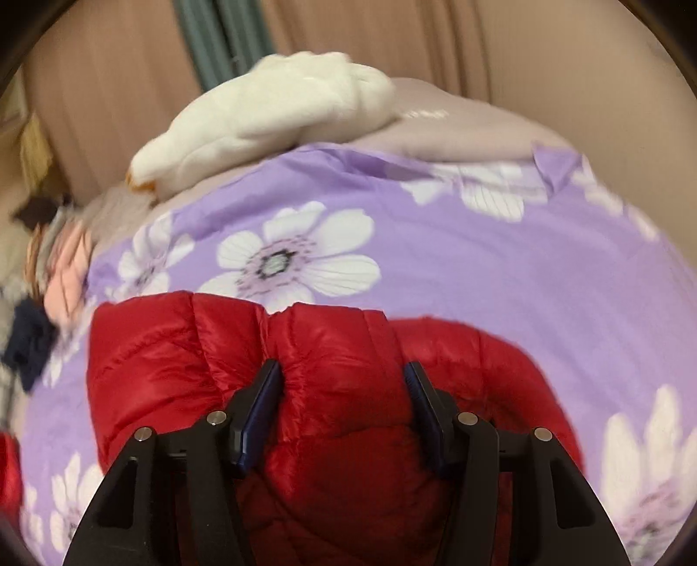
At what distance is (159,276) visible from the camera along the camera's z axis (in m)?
0.354

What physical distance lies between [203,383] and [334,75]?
1.506 ft

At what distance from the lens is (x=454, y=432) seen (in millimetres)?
72

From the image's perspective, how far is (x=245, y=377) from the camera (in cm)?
10.9

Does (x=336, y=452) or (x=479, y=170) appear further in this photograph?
(x=479, y=170)

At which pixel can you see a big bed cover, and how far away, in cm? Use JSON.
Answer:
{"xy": [500, 270], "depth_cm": 20.2}

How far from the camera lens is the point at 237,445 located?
0.218ft

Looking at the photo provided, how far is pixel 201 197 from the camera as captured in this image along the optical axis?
0.370 metres

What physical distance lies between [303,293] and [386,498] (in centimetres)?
20.0

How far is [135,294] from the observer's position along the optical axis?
1.097ft

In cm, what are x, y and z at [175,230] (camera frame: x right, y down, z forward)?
(-29.0, -11.6, 37.8)

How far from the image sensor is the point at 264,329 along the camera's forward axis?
13.0 cm

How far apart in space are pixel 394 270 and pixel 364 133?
28.9 cm

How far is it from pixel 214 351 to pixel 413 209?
0.258 metres

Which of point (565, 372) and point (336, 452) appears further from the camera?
point (565, 372)

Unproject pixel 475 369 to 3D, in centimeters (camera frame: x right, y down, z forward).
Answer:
(6.1, 3.4, 11.6)

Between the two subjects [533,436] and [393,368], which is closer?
[533,436]

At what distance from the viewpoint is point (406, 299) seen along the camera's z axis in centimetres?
21.2
